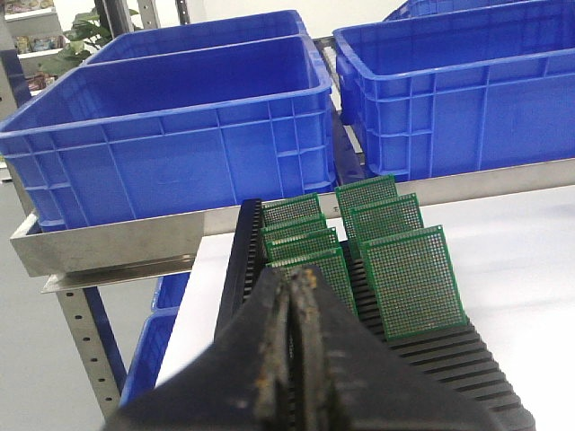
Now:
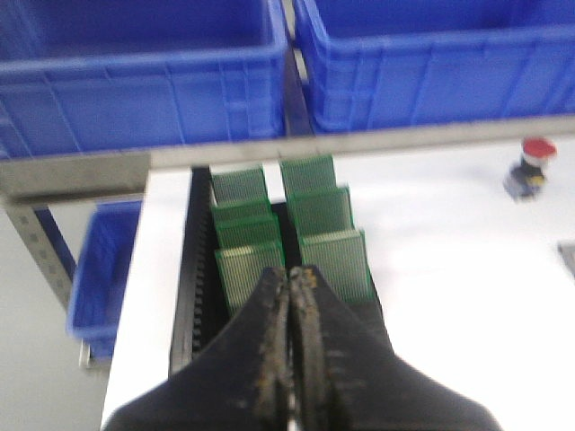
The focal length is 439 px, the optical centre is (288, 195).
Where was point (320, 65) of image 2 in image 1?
[369, 109]
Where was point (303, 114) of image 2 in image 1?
[358, 170]
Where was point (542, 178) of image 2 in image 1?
out of view
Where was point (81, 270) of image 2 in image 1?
[131, 378]
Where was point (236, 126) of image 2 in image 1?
[289, 181]
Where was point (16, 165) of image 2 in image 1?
[72, 236]
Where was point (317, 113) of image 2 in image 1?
[373, 166]
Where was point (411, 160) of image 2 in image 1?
[485, 203]
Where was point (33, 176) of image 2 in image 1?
[88, 248]
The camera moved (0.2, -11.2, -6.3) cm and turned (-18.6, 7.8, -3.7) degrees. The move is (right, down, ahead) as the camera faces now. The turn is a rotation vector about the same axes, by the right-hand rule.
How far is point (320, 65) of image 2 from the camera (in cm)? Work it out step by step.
Same point in image 1: (369, 109)
Lens distortion: small
Without the rotation = (369, 109) rotated by (18.6, -7.8, 3.7) degrees = (325, -48)
Disparity in y = -48 − 65 = -113 px
Pixels from centre = -48 − 195 = -243 px
Depth = (focal length × move down − pixels from centre × move ahead) / disparity = (439 × (-11.2) − (-243) × (-6.3)) / (-113) = (-4916.8 − 1530.9) / (-113) = -6447.7 / (-113) = 57.1 cm
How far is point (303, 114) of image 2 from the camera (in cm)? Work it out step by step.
Same point in image 1: (358, 170)
Lens distortion: small
Without the rotation = (358, 170) rotated by (18.6, -7.8, 3.7) degrees = (306, 23)
Disparity in y = 23 − 114 = -91 px
Pixels from centre = 23 − 195 = -172 px
Depth = (focal length × move down − pixels from centre × move ahead) / disparity = (439 × (-11.2) − (-172) × (-6.3)) / (-91) = (-4916.8 − 1083.6) / (-91) = -6000.4 / (-91) = 65.9 cm
